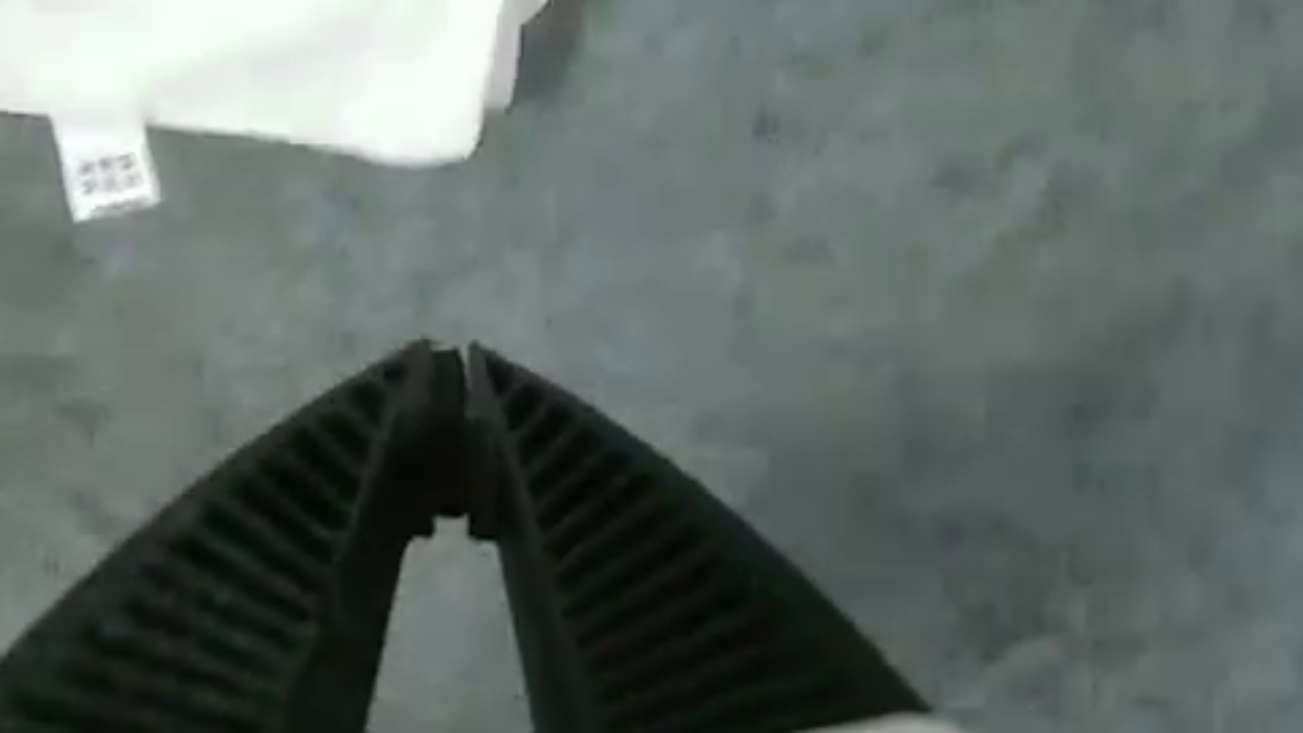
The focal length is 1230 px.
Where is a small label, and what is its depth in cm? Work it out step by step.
Location: (104, 180)
Edge pixels: (60, 170), (150, 152)
Size in the image = sqrt((150 - 60)^2 + (170 - 152)^2) = 92 px
Physical size ≈ 1.7 cm
Depth = focal length * physical size / size in the image = 1230 * 1.7 / 92 = 22.7 cm
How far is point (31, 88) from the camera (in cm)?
21.9
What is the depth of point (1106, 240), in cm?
23.3
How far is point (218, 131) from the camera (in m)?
0.222
